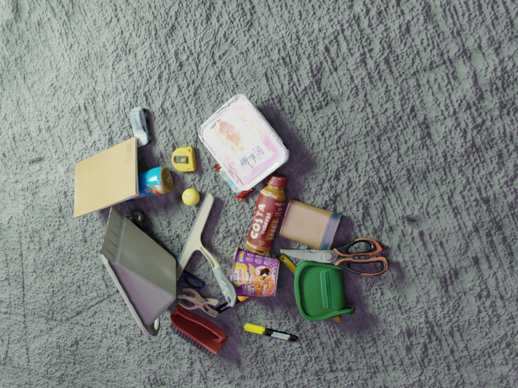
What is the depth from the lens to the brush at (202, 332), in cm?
119.2
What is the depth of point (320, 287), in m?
1.005
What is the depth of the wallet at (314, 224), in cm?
105.2
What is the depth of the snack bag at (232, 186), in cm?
109.8
